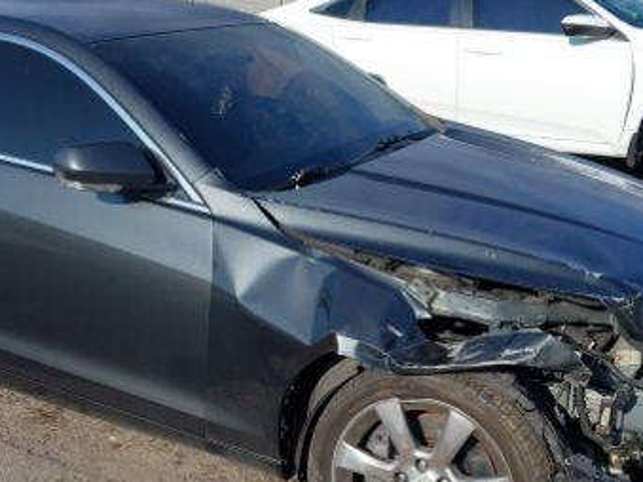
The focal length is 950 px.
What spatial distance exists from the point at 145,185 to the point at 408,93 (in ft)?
17.1

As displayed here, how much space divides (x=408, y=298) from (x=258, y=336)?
48cm

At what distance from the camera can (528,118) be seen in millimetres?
7594

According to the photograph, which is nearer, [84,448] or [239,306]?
[239,306]

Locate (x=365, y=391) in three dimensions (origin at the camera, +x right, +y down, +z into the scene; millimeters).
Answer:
(128, 450, 2861)

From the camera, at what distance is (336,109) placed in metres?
3.92

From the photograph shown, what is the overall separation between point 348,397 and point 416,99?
5387mm

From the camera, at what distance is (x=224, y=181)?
310cm

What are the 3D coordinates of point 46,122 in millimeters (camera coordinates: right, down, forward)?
(-990, -427, 3377)

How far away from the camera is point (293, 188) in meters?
3.20

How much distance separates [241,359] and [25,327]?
91cm

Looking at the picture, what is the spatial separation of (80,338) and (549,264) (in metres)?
1.59

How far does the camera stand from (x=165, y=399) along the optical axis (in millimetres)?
3186

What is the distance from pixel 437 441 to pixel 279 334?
1.84 feet

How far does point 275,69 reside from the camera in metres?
3.89

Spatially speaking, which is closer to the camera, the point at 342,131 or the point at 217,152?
the point at 217,152

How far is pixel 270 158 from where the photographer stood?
3.34m

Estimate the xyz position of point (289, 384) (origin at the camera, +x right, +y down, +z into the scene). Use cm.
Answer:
(-10, 44, 296)

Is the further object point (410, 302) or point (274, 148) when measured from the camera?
point (274, 148)

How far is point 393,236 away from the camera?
9.72 ft

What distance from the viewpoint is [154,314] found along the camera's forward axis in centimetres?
311
